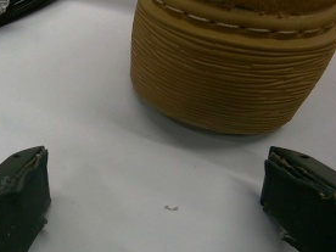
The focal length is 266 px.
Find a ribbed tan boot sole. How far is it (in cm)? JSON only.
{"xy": [236, 67], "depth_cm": 8.9}
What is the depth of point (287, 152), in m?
0.08
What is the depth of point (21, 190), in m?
0.07
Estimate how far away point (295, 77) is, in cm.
9.2
